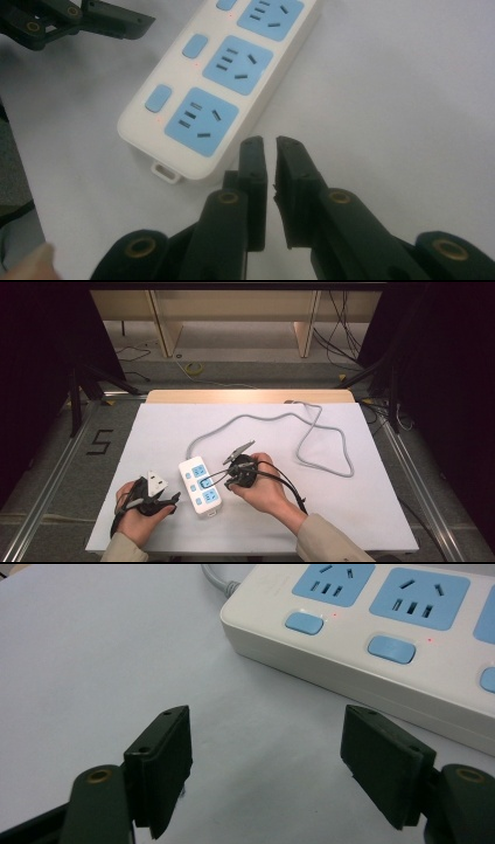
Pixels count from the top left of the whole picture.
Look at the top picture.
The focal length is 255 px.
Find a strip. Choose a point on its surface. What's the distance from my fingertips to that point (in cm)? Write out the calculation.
Where the fingertips would meet: at (267, 154), depth ~ 11.2 cm
Strip: at (174, 75), depth ~ 15.9 cm
Forward = object depth - fingertip depth = 15.9 - 11.2 = 4.7 cm
Right of the fingertips ~ -5.4 cm
Down from the fingertips ~ -4.7 cm
Total distance = sqrt(forward**2 + right**2 + down**2) = sqrt(4.7**2 + (-5.4)**2 + (-4.7)**2) = 8.6 cm
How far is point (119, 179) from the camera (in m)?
0.17
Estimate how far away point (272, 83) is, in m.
0.16
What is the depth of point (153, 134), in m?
0.15
